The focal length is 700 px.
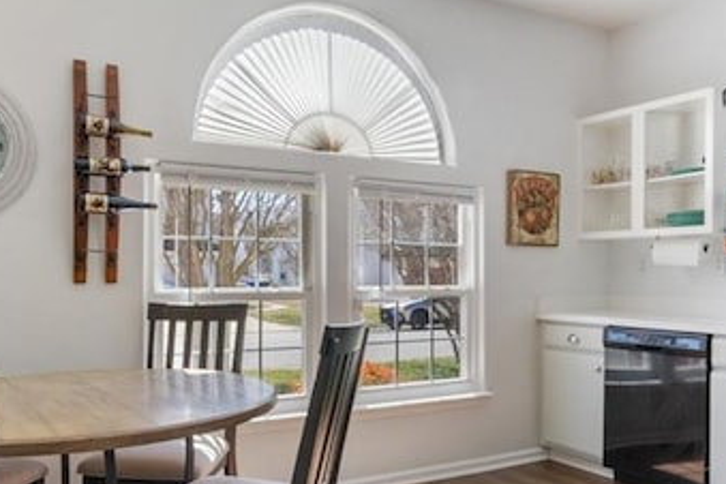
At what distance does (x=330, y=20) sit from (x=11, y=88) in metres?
1.61

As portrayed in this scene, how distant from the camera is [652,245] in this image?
4.29 meters

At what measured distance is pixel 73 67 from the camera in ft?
9.54

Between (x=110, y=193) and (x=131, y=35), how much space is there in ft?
2.33

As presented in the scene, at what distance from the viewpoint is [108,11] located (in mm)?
3004

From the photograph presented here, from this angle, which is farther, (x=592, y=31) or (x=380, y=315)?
(x=592, y=31)

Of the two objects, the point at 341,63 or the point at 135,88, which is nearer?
the point at 135,88

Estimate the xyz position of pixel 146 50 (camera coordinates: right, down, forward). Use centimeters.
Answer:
(-95, -84, 309)

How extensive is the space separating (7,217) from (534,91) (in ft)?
9.89

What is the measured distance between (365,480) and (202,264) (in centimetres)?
139

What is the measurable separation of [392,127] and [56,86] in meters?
1.73

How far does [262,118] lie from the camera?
11.4 ft

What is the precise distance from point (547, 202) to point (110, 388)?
9.69ft

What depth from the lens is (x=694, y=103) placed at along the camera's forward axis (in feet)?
13.0

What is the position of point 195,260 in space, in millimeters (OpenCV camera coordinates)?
(-773, 85, 3220)

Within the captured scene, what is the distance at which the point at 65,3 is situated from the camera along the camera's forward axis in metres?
2.91

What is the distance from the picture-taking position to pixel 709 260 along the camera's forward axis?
3973mm

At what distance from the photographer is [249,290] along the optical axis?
335 centimetres

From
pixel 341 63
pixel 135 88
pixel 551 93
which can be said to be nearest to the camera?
pixel 135 88

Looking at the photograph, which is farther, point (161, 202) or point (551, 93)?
point (551, 93)

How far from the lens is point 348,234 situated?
11.7ft

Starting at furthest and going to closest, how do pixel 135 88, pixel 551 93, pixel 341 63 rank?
pixel 551 93, pixel 341 63, pixel 135 88

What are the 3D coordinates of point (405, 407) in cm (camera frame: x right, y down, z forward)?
(22, 88, 370)
